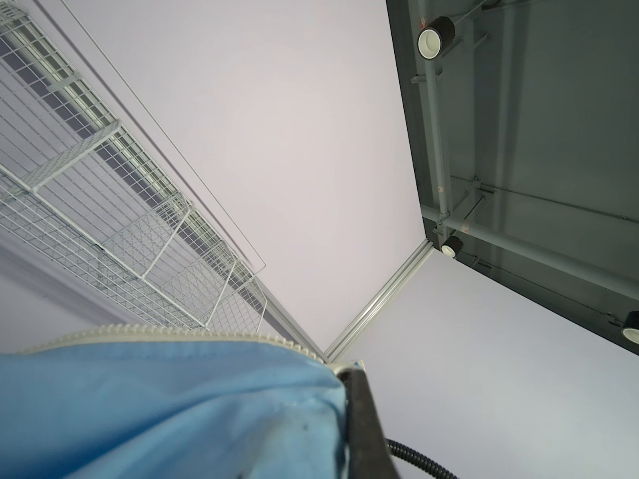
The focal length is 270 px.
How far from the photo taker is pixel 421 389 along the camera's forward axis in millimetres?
729

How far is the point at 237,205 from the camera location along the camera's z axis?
50.1 centimetres

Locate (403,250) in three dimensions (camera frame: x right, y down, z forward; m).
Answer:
(0.294, 0.035, 0.923)

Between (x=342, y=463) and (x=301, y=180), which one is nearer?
(x=342, y=463)

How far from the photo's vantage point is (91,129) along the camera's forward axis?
0.357m

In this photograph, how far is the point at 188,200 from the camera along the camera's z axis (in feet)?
1.433

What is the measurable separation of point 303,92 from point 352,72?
127 millimetres

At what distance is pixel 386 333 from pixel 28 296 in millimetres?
805

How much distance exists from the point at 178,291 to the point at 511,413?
2.604 feet

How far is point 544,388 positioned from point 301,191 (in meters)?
0.741

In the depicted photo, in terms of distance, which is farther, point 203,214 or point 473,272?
point 473,272

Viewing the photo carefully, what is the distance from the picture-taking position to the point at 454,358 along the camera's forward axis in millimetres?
748

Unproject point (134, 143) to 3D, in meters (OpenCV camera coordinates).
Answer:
(-0.248, -0.122, 0.376)

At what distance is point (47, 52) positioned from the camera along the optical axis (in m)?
0.308

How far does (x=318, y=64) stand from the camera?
1.627ft

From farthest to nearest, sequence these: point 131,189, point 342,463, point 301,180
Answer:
1. point 301,180
2. point 131,189
3. point 342,463

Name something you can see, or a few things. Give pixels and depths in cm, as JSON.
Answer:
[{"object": "cream zipper teeth", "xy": [153, 331], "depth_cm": 12.0}]

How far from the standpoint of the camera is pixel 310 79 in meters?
0.499
